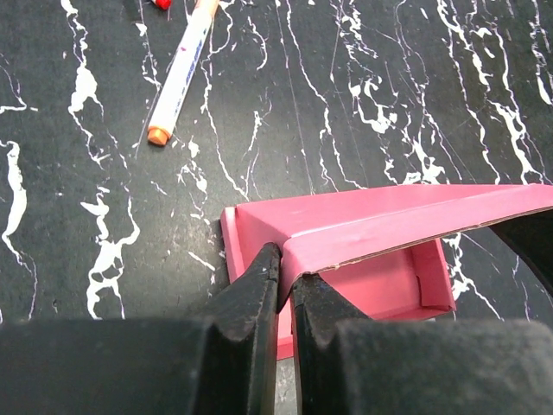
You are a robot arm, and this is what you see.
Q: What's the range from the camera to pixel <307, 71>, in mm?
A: Roughly 259mm.
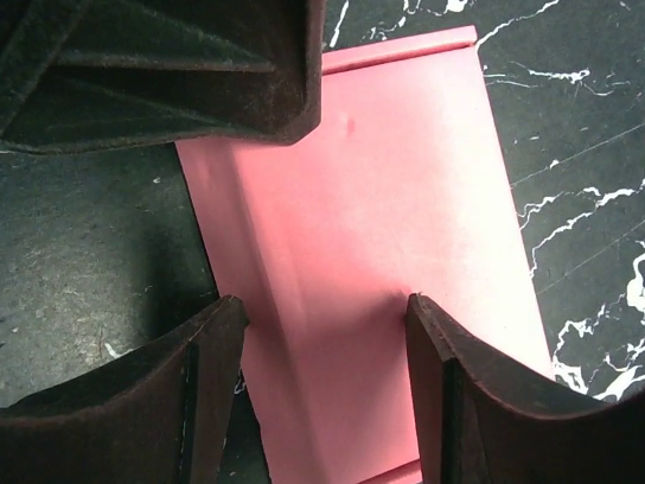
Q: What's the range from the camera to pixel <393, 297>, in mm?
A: Roughly 149mm.
